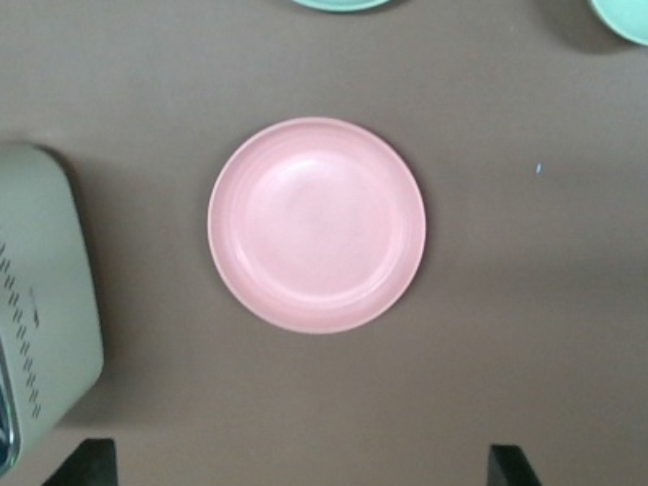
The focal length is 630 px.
the pink plate located at (317, 223) z distance from camera: 60 centimeters
point (200, 444) z distance from camera: 66 centimeters
point (213, 182) z distance from camera: 60 centimeters
point (132, 376) z distance from camera: 65 centimeters
